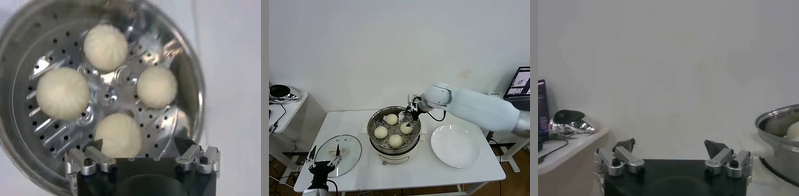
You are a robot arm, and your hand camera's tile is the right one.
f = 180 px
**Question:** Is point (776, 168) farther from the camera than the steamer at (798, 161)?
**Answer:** Yes

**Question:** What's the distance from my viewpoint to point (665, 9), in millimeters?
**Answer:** 699 millimeters

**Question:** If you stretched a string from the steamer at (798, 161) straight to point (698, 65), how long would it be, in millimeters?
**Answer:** 490 millimeters

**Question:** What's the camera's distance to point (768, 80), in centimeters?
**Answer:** 65.8 centimeters

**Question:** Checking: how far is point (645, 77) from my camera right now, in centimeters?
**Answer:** 73.1 centimeters

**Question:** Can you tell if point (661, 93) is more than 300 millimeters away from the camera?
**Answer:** Yes

